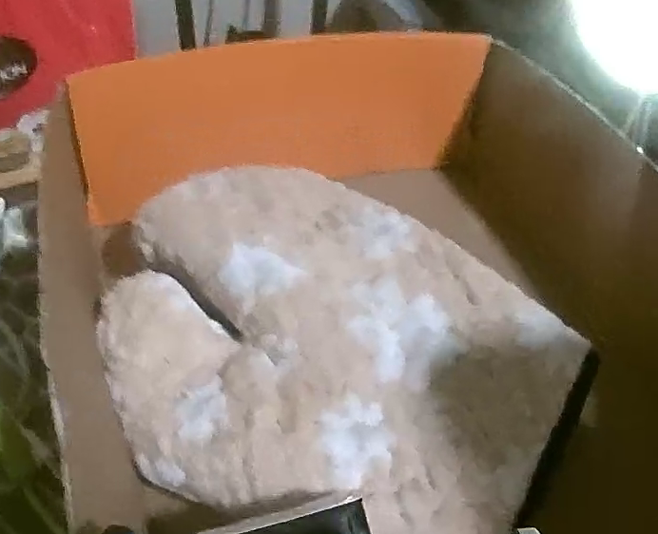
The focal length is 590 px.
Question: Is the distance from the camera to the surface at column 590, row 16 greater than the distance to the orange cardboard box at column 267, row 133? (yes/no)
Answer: Yes.

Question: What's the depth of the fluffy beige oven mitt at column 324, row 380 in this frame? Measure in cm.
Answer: In camera coordinates, the fluffy beige oven mitt at column 324, row 380 has a depth of 20.3 centimetres.

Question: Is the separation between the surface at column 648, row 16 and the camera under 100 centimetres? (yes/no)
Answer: Yes.

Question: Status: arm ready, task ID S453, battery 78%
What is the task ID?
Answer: S453

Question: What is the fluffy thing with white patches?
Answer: It looks like a fuzzy mitten or oven mitt.

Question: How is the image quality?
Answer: Somewhat blurry, with a bright glare

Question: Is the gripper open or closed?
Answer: Can't tell from this view

